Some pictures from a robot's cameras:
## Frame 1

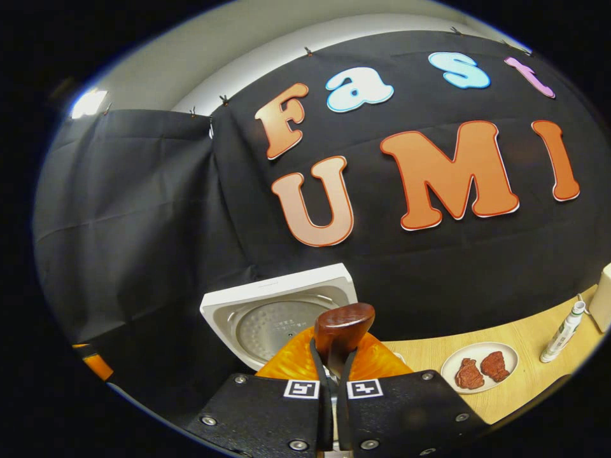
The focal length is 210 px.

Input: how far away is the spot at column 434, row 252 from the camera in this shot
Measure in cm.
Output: around 50 cm
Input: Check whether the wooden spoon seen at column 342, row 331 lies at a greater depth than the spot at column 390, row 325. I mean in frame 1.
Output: no
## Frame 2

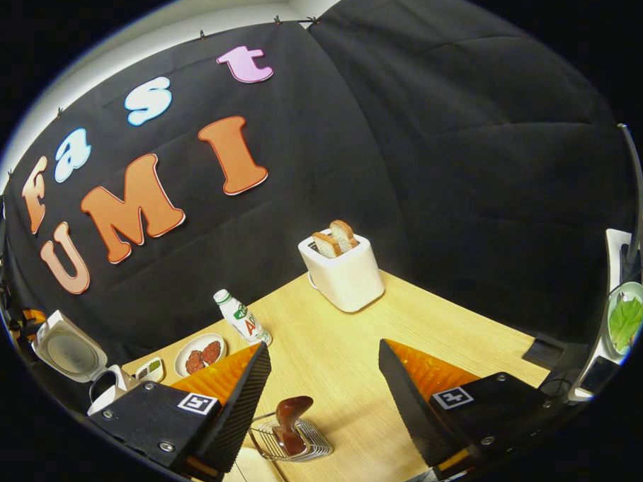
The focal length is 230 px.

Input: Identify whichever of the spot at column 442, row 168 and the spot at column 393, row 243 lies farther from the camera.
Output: the spot at column 393, row 243
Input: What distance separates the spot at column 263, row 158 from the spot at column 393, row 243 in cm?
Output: around 66 cm
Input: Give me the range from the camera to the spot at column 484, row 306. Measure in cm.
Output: around 69 cm
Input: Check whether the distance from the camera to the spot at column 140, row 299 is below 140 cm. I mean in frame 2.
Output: yes
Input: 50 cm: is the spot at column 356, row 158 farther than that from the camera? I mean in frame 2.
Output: yes
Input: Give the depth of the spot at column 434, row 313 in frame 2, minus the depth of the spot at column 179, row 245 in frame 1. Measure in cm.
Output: -38 cm
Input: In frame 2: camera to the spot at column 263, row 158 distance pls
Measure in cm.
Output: around 71 cm
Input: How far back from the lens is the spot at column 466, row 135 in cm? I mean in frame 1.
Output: around 37 cm
